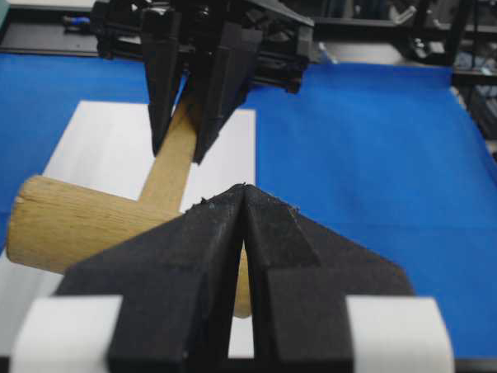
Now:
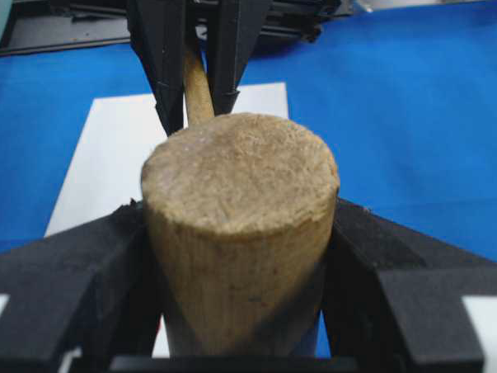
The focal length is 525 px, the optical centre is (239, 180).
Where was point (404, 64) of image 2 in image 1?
[359, 110]
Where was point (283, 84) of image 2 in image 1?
[253, 112]
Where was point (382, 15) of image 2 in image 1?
[347, 67]
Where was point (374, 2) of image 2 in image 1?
[341, 55]
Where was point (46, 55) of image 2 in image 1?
[38, 58]
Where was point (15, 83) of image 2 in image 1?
[6, 78]
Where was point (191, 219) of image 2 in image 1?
moved
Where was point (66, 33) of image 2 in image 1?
[58, 41]
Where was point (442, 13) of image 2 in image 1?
[397, 73]
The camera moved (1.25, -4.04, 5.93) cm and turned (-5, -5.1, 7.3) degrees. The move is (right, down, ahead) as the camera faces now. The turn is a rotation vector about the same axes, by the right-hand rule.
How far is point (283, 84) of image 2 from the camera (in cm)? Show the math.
Match in image 1: (253, 112)
Lens distortion: small
Corrected for the turn = (253, 112) rotated by (5, 5.1, -7.3) degrees = (289, 60)
Parallax in y = 60 - 84 = -24 px
Pixels from centre = 60 - 180 = -120 px
Depth = (focal length × move down - pixels from centre × move ahead) / parallax = (525 × (-4.04) - (-120) × 5.93) / (-24) = (-2121 - (-711.6)) / (-24) = -1409.4 / (-24) = 58.7 cm
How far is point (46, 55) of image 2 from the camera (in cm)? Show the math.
Match in image 1: (38, 58)
Lens distortion: small
Corrected for the turn = (38, 58) rotated by (5, 5.1, -7.3) degrees = (70, 37)
Parallax in x = 70 - 46 = 24 px
Pixels from centre = 70 - 239 = -169 px
Depth = (focal length × move right - pixels from centre × move ahead) / parallax = (525 × 1.25 - (-169) × 5.93) / 24 = (656.25 - (-1002.17)) / 24 = 1658.42 / 24 = 69.1 cm
